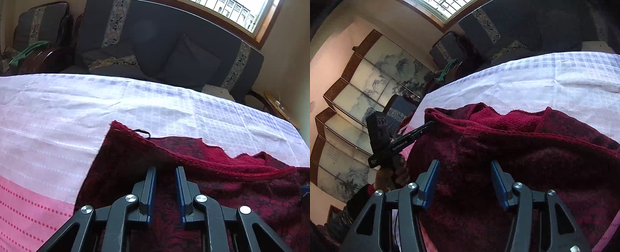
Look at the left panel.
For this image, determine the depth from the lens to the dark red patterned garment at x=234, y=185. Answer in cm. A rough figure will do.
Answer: 15 centimetres
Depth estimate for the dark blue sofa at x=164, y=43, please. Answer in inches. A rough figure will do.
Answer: 36 inches
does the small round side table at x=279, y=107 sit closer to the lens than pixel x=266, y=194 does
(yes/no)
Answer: No
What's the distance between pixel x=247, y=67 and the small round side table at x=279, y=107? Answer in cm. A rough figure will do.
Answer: 48 centimetres
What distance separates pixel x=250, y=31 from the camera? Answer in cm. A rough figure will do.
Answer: 108 centimetres
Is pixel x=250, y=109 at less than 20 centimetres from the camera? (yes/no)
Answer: No
